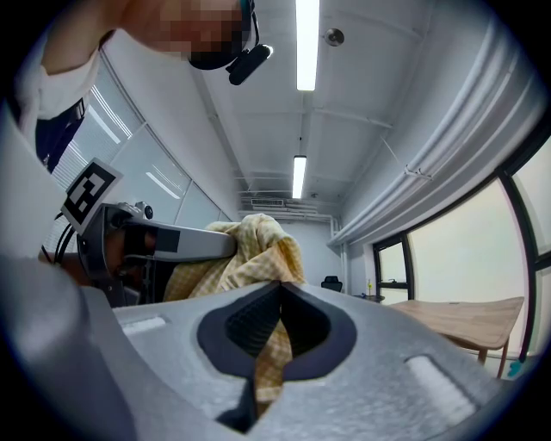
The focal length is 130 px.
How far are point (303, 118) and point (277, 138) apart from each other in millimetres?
676

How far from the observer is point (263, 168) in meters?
3.317

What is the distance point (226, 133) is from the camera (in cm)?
227.7

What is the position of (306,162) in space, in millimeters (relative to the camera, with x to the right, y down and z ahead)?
(679, -1280, 2749)

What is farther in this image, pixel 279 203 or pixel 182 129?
pixel 279 203

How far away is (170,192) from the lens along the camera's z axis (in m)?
1.628

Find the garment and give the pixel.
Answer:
(269, 345)

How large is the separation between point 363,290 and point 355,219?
5.980 feet

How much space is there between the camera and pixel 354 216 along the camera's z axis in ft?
10.202

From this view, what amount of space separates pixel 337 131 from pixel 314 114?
60.7 centimetres

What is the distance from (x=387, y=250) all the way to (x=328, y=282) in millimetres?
1725

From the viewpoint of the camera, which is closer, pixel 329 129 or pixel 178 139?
pixel 178 139

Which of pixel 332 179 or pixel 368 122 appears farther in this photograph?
pixel 332 179

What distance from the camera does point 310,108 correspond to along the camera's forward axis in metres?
1.667

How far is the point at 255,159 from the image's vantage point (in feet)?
10.047

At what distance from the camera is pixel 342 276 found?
11.225 feet

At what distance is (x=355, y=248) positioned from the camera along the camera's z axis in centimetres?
323.7

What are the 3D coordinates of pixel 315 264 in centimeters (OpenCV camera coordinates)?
(117.3, 138.6, 372.1)
